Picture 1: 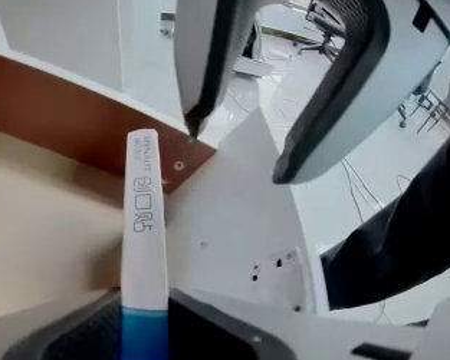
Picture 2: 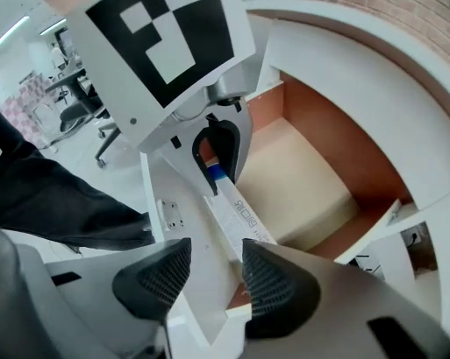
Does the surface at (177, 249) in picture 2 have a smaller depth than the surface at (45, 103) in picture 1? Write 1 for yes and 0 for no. 1
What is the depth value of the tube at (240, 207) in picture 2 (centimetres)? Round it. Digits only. 15
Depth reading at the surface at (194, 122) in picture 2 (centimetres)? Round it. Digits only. 11
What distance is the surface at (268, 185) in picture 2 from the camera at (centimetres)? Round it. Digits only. 30
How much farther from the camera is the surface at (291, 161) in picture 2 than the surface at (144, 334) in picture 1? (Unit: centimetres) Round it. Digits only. 21
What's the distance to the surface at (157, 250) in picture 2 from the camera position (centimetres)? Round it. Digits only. 6
